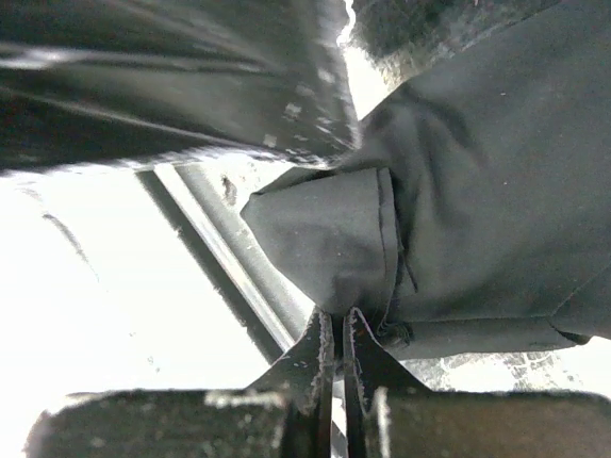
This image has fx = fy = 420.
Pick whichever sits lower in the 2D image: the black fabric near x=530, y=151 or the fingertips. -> In the 2D image, the fingertips appear lower than the black fabric near x=530, y=151.
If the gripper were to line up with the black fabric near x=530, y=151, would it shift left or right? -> Going by the photo, right.
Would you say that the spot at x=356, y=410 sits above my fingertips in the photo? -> No.
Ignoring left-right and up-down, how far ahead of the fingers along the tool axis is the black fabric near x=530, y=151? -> Close to 1.5 cm.
